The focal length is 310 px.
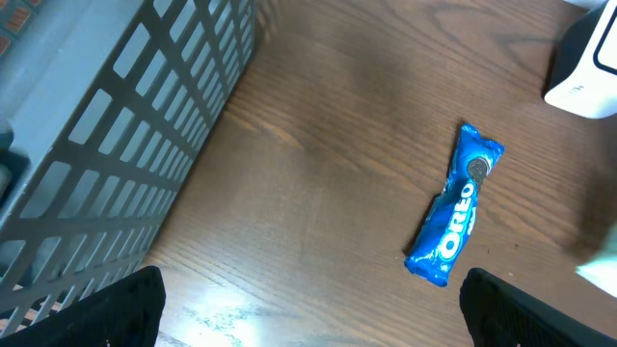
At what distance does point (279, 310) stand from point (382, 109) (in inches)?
10.71

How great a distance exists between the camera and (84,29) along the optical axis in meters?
0.356

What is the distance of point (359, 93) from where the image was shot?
399 mm

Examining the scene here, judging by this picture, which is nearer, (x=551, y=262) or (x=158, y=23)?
(x=158, y=23)

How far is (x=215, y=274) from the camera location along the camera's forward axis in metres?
0.349

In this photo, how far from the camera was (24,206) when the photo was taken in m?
0.133

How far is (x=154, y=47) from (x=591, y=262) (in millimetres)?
531

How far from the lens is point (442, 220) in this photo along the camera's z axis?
35.0cm

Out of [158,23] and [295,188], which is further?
[295,188]

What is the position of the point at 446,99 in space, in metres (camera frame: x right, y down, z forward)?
(0.179, -0.098, 0.410)

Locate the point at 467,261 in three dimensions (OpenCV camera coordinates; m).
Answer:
(0.191, 0.107, 0.381)

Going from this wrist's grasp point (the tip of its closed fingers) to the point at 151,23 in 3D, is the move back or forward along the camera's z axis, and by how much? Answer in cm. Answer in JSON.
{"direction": "forward", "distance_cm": 6.2}

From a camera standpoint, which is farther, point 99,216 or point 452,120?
point 452,120

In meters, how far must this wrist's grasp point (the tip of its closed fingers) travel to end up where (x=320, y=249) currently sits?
0.276

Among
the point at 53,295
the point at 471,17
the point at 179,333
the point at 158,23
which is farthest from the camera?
the point at 471,17

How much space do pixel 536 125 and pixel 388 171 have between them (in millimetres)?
220

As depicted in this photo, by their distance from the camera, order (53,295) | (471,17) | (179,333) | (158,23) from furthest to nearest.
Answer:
1. (471,17)
2. (179,333)
3. (53,295)
4. (158,23)

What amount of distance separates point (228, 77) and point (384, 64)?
204mm

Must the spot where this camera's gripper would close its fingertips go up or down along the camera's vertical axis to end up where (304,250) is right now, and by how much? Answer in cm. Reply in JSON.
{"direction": "down", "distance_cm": 5.4}

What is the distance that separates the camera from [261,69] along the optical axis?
391 millimetres

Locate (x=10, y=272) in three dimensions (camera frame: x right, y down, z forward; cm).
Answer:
(-13.8, 4.5, 14.3)

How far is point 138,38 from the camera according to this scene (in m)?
0.155

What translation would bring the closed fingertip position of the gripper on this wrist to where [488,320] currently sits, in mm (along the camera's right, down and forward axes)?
(49, 6, -12)

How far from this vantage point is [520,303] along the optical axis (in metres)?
0.072

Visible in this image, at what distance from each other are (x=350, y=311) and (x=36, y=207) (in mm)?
310

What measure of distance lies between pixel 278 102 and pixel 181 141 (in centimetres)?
13.8

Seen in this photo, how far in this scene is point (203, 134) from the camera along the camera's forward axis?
0.346 m
